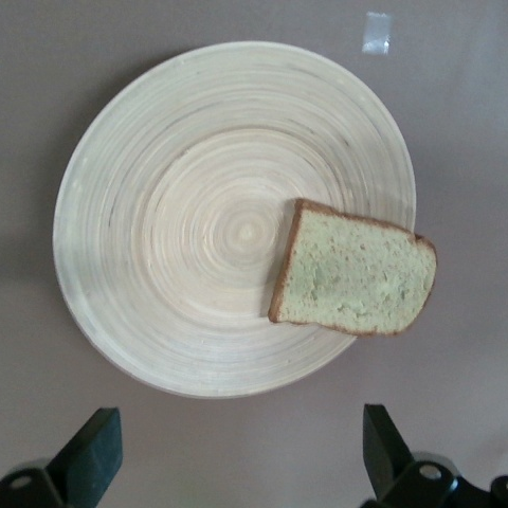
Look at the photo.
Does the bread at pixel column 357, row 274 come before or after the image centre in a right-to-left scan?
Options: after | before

before

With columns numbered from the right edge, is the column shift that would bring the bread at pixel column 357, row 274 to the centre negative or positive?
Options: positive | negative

positive

